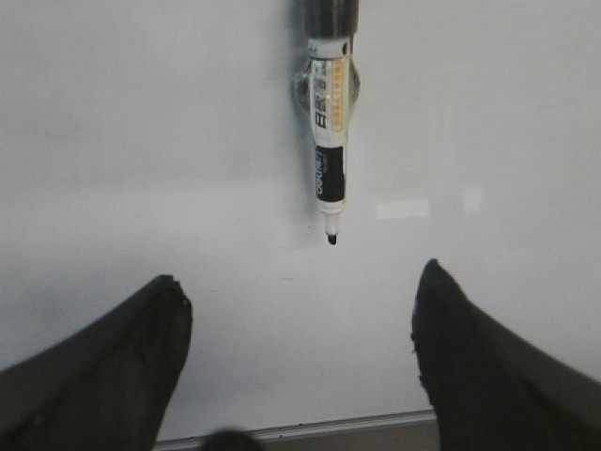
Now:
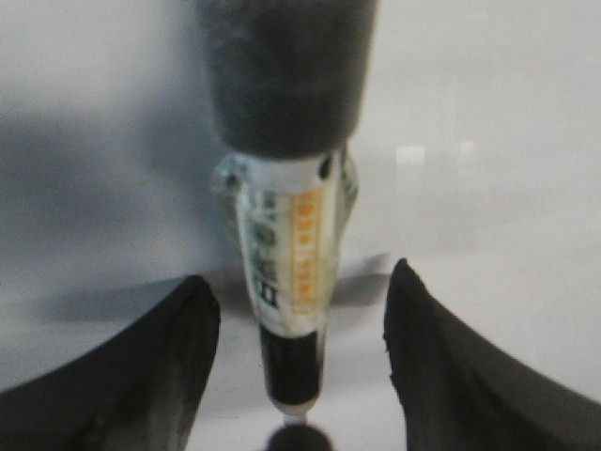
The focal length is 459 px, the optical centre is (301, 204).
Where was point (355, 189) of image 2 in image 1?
[358, 99]
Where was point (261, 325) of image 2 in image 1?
[317, 145]
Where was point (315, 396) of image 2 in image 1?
[340, 194]
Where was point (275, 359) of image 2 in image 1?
[321, 165]
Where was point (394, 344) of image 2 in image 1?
on the gripper
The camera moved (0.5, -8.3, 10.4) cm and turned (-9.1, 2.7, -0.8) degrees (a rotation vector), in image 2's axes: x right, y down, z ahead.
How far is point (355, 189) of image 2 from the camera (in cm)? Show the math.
In image 1: (358, 99)
Lens distortion: small
Corrected for the turn = (358, 99) rotated by (9.1, -2.7, 0.8) degrees = (340, 20)
Shift in y = 20 - 189 = -169 px
Pixels from centre = 20 - 204 = -184 px
Depth = (focal length · move down - pixels from centre · move ahead) / shift = (459 · (-8.3) - (-184) · 10.4) / (-169) = (-3809.7 - (-1913.6)) / (-169) = -1896.1 / (-169) = 11.2 cm
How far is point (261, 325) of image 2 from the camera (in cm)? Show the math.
In image 1: (317, 145)
Lens distortion: small
Corrected for the turn = (317, 145) rotated by (9.1, -2.7, 0.8) degrees = (297, 69)
Shift in y = 69 - 325 = -256 px
Pixels from centre = 69 - 204 = -135 px
Depth = (focal length · move down - pixels from centre · move ahead) / shift = (459 · (-8.3) - (-135) · 10.4) / (-256) = (-3809.7 - (-1404)) / (-256) = -2405.7 / (-256) = 9.4 cm
